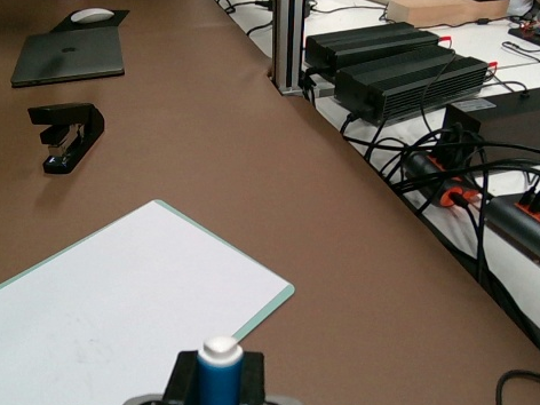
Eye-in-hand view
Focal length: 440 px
Tell me the distance from the viewpoint to the clipboard at column 78, row 320.
I'd estimate 391 millimeters.
delta depth the point at column 341, row 236 vs the point at column 225, row 390?
by 350 millimeters
What is the Euclidean distance between the point at column 197, row 239 and the clipboard at column 78, row 320?
Close to 148 millimeters.
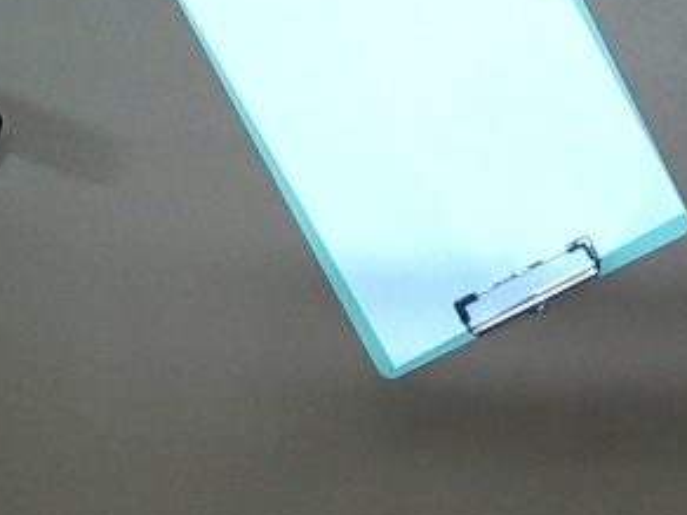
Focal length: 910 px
Tell me the distance from the viewpoint to the point at column 422, row 278.
I'd estimate 581 millimeters.
What is the Euclidean distance between the point at column 547, row 436 and the point at column 434, row 393?
Close to 79 millimeters.
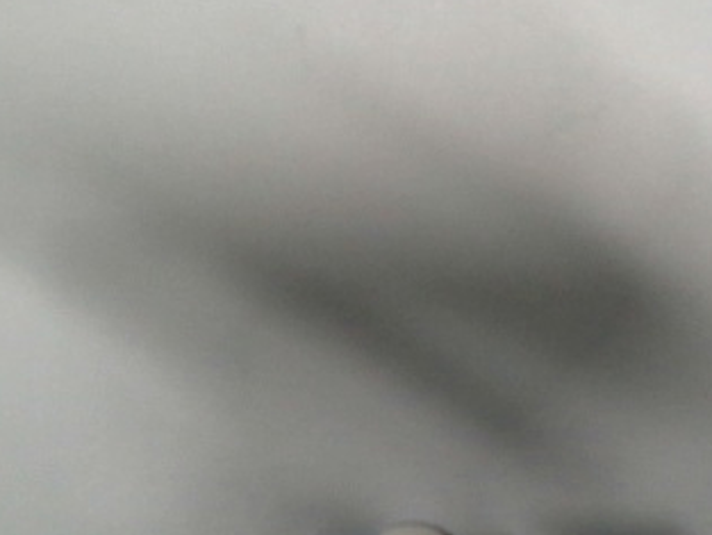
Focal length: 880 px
Tell me the distance from the viewpoint to the point at column 692, row 190.
I'd estimate 140 millimeters.
What is the Euclidean distance between the point at column 428, row 331 and the point at column 649, row 501?
Close to 49 millimeters.
